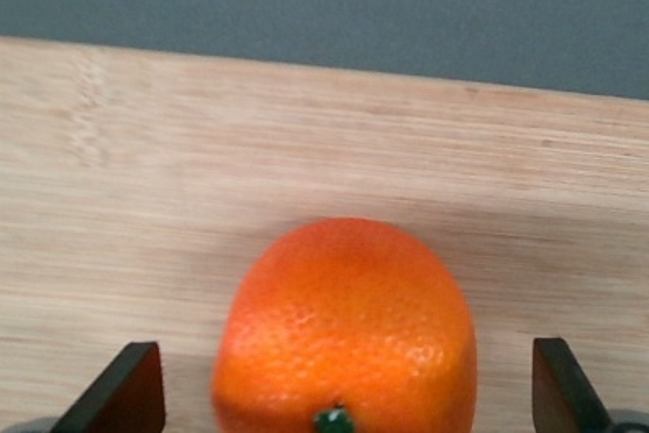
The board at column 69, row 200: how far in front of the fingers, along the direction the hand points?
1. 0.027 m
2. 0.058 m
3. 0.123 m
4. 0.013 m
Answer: 1
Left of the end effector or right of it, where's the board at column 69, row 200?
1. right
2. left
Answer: 2
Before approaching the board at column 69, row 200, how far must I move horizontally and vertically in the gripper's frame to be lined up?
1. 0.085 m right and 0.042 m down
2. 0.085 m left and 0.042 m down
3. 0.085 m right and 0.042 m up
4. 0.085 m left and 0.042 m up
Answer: 4
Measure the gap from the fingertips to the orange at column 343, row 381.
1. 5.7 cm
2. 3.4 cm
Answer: 2
